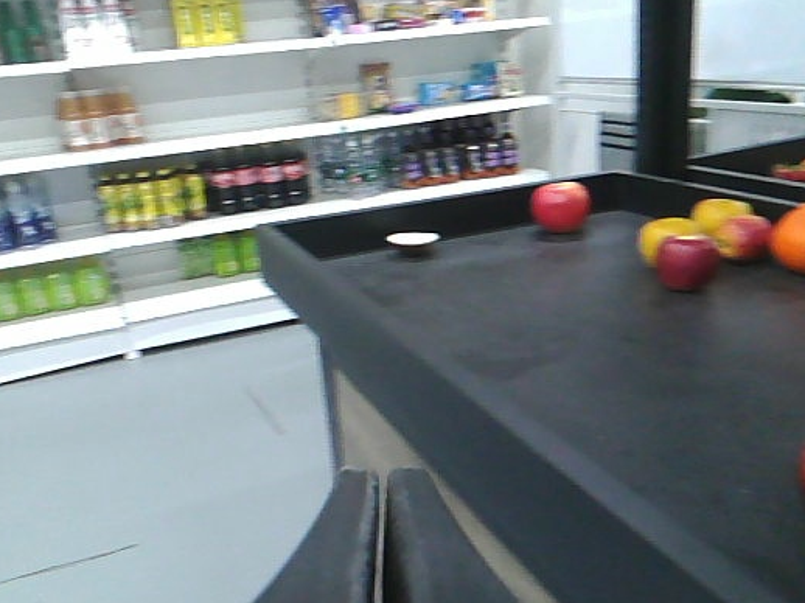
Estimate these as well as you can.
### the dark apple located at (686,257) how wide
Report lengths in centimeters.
About 7.7 cm

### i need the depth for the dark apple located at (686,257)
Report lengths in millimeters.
About 996 mm

